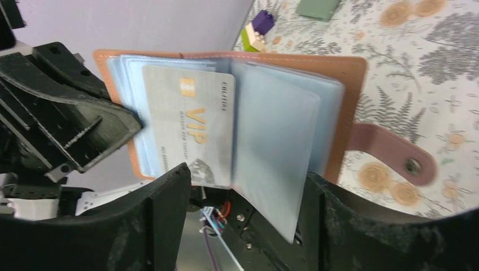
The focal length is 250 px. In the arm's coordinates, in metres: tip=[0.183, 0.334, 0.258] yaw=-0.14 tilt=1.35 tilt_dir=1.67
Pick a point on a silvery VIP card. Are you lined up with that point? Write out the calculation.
Silvery VIP card: at (190, 95)
Spot straight below the gripper: (251, 170)
Gap right in the image: about -0.003 m
Gap up in the image: about 0.038 m
Image right, in the arm's axes = (cos(yaw), sin(yaw)) = (cos(-0.14), sin(-0.14)) = (0.990, -0.140)
Image up, in the arm's axes = (-sin(yaw), cos(yaw)) = (0.140, 0.990)
Move = gap right * image right + gap up * image up = -0.003 * (0.990, -0.140) + 0.038 * (0.140, 0.990) = (0.002, 0.038) m
Goal = tip + move = (0.183, 0.334) + (0.002, 0.038) = (0.185, 0.372) m
Distance to move = sqrt(0.002^2 + 0.038^2) = 0.038 m
Lined up (within 0.02 m)? 0.038 >= 0.02, so no
